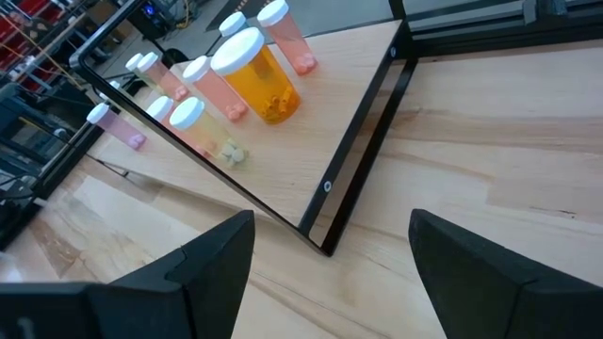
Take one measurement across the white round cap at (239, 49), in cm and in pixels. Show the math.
Real span ≈ 3.8 cm
Opposite edges: (215, 70), (260, 32)
Apparent span = sqrt((260 - 215)^2 + (70 - 32)^2) = 59 px
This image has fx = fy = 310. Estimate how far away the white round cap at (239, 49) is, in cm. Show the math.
Distance from the camera = focal length * real span / apparent span = 310 * 3.8 / 59 = 20.0 cm
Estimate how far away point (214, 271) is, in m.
0.073
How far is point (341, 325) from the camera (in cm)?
19.2
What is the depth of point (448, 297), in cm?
8.3
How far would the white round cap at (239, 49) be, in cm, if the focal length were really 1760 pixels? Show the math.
Distance from the camera = focal length * real span / apparent span = 1760 * 3.8 / 59 = 113.4 cm
